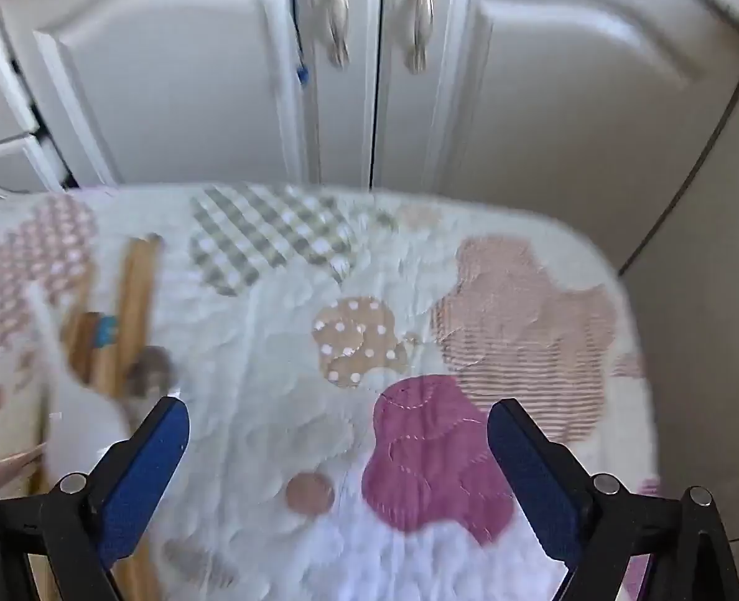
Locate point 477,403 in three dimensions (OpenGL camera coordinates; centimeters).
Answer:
(5.4, -5.1, -18.1)

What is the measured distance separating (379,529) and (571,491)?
10.3 cm

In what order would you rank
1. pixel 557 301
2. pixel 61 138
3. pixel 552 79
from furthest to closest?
pixel 61 138 > pixel 552 79 > pixel 557 301

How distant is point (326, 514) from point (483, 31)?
1.400 feet

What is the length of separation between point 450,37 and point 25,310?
1.439ft

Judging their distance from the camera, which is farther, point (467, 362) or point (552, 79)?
point (552, 79)

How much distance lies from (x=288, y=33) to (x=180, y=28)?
12.2 cm

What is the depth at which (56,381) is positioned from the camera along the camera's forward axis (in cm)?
15.4

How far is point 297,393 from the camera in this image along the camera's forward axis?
17.4cm

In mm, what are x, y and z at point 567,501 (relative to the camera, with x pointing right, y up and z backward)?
(42, -42, -65)

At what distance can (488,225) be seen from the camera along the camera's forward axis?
0.249m

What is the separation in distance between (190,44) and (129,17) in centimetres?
8.5

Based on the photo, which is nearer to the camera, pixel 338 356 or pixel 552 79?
pixel 338 356

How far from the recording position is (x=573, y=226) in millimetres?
548

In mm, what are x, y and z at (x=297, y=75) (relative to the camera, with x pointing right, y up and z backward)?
(-74, 247, -363)

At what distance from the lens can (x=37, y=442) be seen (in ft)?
0.435

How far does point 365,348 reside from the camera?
0.628ft

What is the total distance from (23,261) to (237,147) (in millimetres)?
315

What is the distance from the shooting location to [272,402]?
0.170 m

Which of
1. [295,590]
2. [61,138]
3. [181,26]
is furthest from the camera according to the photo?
[61,138]

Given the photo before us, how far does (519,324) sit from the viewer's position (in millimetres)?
210

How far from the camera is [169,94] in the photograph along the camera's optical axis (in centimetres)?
36.7

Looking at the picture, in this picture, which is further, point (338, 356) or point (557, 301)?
point (557, 301)
